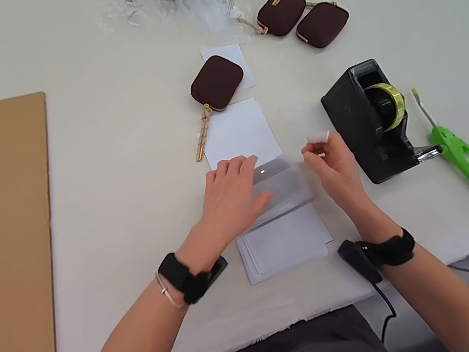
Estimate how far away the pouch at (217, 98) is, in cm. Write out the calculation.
Opposite edges: (242, 69), (196, 160)
Physical span ≈ 20.6 cm
Span in pixels = √((242 − 196)² + (160 − 69)²) = 102 px
Focal length ≈ 210 px
Depth = focal length × physical span ÷ span in pixels = 210 × 20.6 ÷ 102 = 42.4 cm
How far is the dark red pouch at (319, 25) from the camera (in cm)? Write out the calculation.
Opposite edges: (338, 5), (306, 43)
Physical span ≈ 11.2 cm
Span in pixels = √((338 − 306)² + (43 − 5)²) = 50 px
Depth = focal length × physical span ÷ span in pixels = 210 × 11.2 ÷ 50 = 47.0 cm
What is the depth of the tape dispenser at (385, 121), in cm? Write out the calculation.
Opposite edges: (342, 74), (410, 168)
Physical span ≈ 21.0 cm
Span in pixels = √((410 − 342)² + (168 − 74)²) = 116 px
Depth = focal length × physical span ÷ span in pixels = 210 × 21.0 ÷ 116 = 38.0 cm
